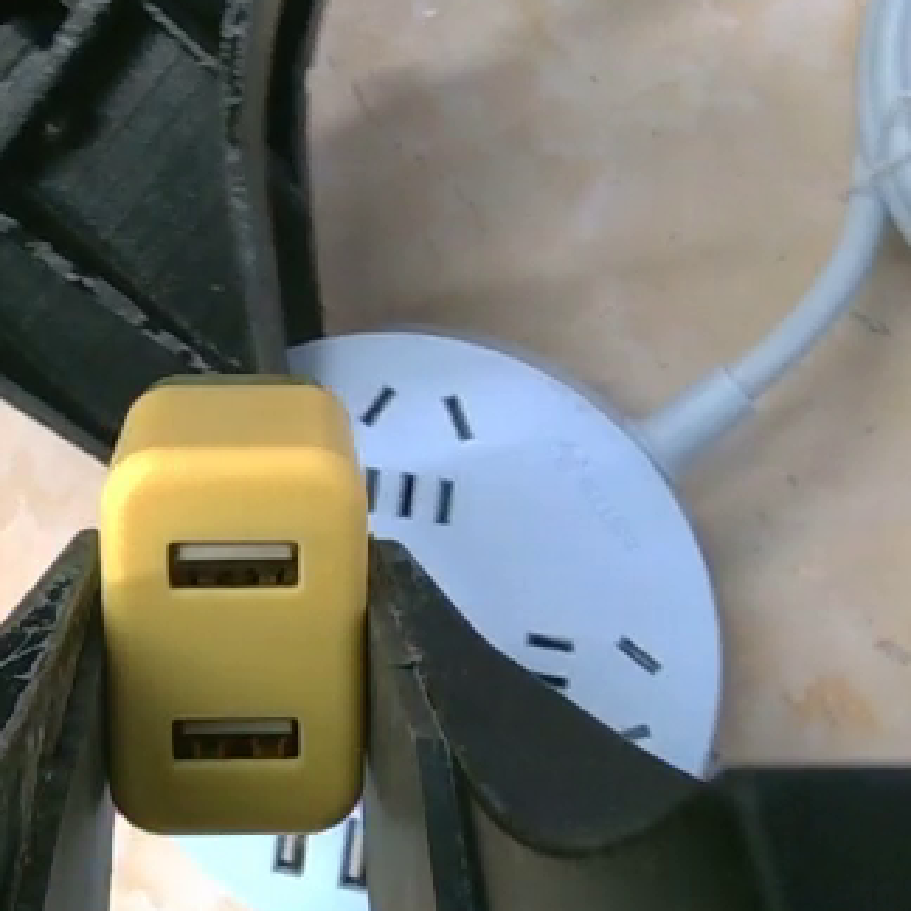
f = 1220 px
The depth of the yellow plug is 11.7 cm.
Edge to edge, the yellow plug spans 2.5 cm.
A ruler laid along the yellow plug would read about 4.7 cm.
